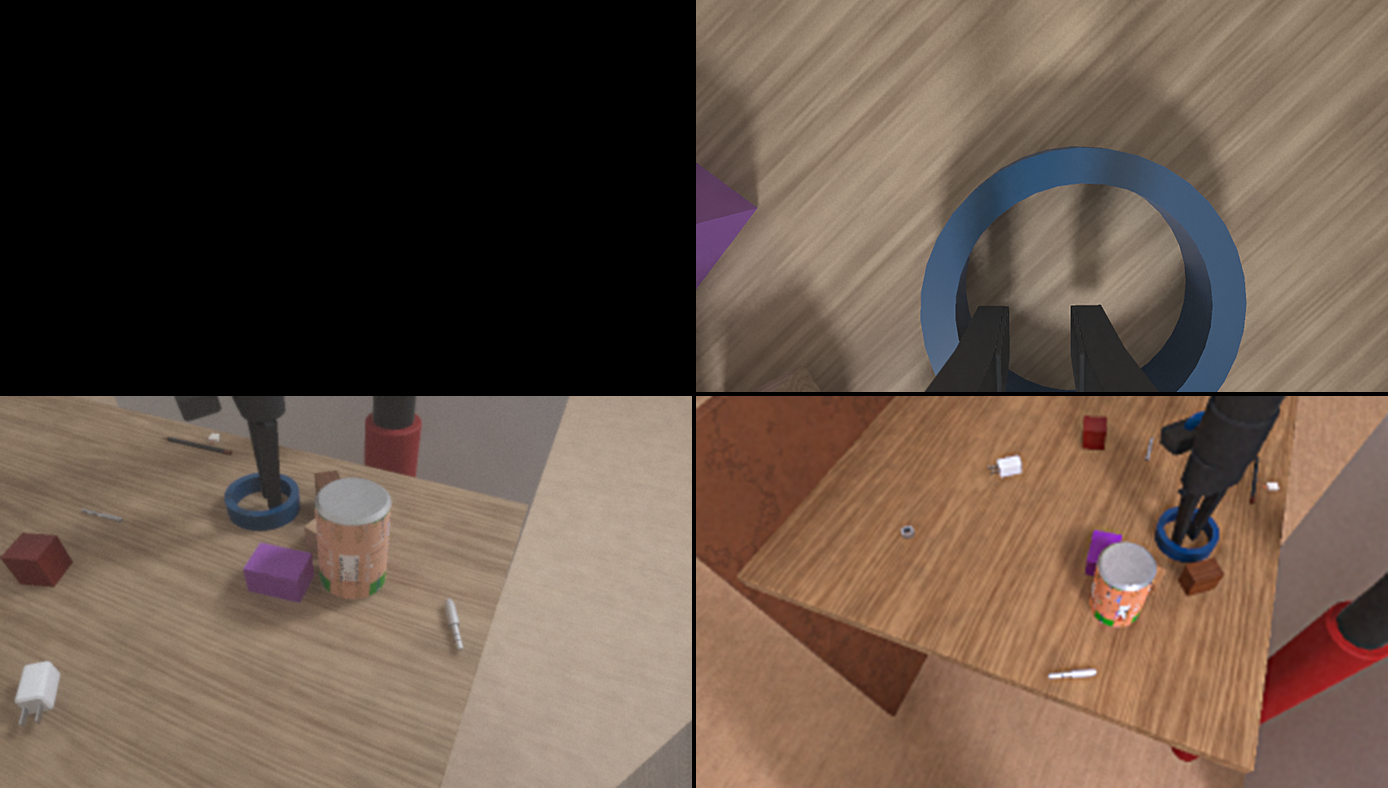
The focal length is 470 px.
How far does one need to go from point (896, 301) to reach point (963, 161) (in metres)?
0.05

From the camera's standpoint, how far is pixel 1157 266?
162 millimetres

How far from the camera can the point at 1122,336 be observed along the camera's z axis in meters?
0.16

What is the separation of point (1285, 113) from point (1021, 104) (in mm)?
88

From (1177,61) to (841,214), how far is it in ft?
0.40

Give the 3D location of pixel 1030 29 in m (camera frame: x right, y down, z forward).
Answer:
(-0.004, -0.054, 0.151)

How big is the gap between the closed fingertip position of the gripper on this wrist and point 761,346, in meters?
0.10

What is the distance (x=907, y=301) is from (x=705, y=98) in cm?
9.2

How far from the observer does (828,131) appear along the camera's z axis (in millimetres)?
153

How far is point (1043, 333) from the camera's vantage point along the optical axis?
0.16 m

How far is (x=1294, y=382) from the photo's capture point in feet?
0.55

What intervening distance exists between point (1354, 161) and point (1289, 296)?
5.1 centimetres

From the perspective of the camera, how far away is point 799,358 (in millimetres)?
162

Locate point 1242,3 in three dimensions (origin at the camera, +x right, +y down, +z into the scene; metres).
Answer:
(0.065, -0.062, 0.152)

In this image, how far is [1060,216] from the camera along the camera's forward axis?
15.8 centimetres

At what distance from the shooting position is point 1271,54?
0.505 feet

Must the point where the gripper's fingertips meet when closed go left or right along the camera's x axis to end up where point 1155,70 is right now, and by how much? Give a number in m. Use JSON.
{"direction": "right", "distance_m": 0.038}

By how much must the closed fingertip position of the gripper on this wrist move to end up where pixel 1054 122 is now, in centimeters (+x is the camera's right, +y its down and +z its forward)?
(0.5, -6.7, 0.8)

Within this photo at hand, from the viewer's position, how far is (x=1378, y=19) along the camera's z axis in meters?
0.15

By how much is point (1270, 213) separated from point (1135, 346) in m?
0.07

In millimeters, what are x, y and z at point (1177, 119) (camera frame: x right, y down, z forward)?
(45, -25, 156)
